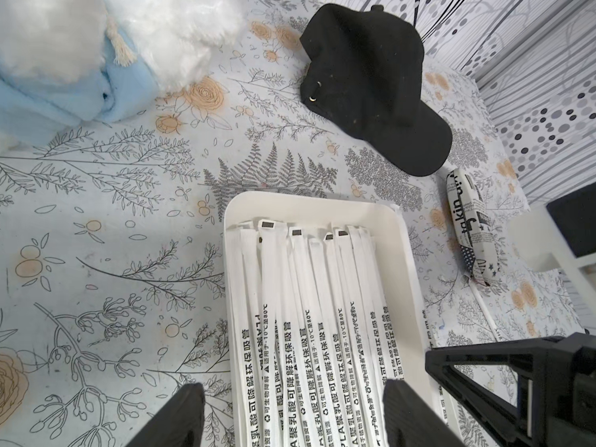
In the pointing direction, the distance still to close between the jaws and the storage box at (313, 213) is 6.9 in.
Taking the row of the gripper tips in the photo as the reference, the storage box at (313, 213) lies above it.
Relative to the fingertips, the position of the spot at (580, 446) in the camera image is lower.
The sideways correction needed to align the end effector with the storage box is 0.9 in to the right.
